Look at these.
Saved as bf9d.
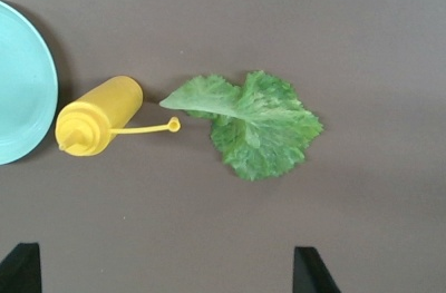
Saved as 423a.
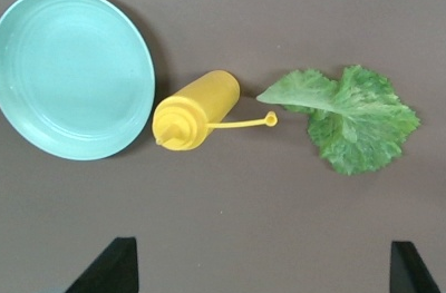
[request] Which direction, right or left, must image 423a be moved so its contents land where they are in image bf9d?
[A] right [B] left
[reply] B
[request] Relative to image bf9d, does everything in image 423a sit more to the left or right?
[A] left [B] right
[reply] B
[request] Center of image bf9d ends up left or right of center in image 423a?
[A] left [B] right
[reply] B
